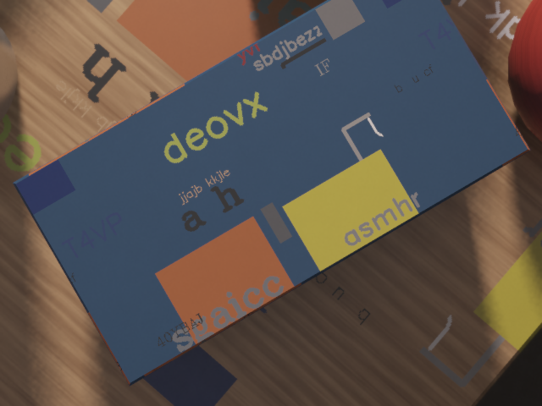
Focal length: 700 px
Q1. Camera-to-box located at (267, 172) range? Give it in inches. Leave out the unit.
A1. 7.9

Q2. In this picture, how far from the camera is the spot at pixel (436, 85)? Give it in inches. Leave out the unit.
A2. 7.9

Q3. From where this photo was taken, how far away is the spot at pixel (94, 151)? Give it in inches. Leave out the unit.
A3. 7.9

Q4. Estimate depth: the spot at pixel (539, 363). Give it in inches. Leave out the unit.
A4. 17.2

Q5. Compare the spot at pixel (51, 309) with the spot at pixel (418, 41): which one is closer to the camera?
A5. spot at pixel (418, 41)

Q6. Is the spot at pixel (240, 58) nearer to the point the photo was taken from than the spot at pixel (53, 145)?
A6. Yes.

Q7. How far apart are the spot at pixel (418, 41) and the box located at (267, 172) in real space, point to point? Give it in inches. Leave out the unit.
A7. 2.3

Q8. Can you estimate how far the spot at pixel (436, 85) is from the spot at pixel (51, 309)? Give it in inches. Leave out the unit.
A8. 6.7

